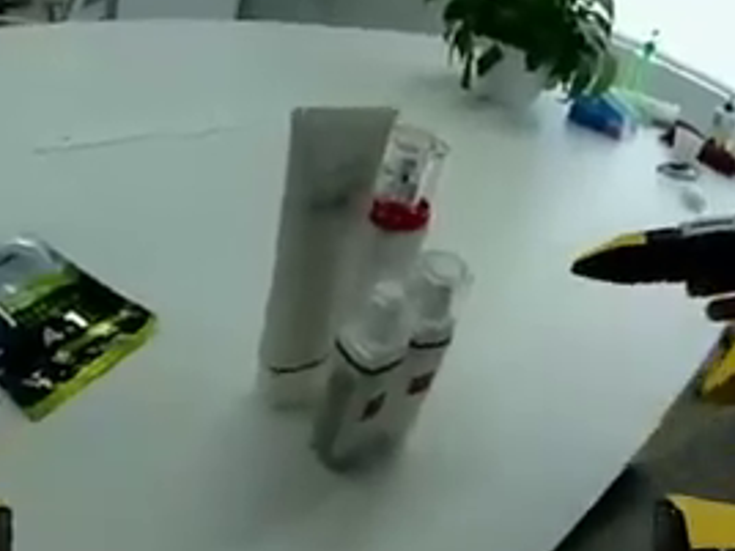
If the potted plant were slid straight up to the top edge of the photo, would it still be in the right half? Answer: Yes
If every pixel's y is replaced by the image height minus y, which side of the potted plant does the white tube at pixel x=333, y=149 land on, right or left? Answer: Left
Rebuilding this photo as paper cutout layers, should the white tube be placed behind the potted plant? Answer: No
